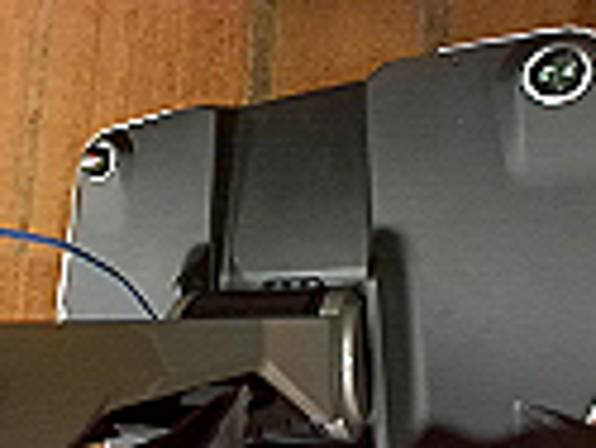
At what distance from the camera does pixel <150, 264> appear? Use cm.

roughly 52.2 cm

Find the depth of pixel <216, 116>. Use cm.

roughly 53.1 cm

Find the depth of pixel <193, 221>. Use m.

roughly 0.507 m

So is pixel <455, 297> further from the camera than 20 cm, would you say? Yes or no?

yes

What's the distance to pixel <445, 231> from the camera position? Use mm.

roughly 390 mm

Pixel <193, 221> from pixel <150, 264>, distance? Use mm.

roughly 76 mm

